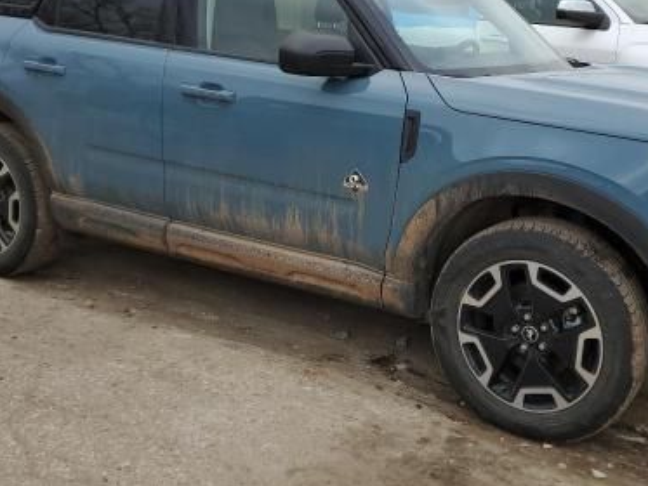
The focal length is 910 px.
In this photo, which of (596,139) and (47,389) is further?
(47,389)

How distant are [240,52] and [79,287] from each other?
170cm

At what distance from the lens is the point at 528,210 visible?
3404 millimetres

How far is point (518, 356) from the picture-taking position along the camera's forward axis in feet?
10.9

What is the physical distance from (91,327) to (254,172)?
3.77 feet

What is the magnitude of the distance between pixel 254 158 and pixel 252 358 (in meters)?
0.87

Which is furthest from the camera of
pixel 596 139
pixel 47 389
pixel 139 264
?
pixel 139 264

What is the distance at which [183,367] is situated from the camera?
3.95 m

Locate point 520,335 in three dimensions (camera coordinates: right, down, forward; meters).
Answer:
(0.71, 0.34, 3.28)

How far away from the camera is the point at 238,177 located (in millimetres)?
3915

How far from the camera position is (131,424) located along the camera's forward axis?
343 centimetres

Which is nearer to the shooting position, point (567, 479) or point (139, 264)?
point (567, 479)

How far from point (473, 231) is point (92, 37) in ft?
6.89

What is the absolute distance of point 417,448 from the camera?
329cm

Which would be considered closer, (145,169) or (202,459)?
(202,459)

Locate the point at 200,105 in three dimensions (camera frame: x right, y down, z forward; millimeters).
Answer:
(-528, -595, 3966)

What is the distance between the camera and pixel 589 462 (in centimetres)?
323

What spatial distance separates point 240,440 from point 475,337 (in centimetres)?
92

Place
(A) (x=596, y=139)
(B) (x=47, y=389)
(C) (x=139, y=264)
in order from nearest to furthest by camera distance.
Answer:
(A) (x=596, y=139)
(B) (x=47, y=389)
(C) (x=139, y=264)

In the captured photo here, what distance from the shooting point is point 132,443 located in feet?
10.8

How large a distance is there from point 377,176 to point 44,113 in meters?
1.88

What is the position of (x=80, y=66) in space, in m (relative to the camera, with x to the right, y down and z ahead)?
(-1.13, -0.83, 4.36)

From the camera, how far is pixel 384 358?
410 cm
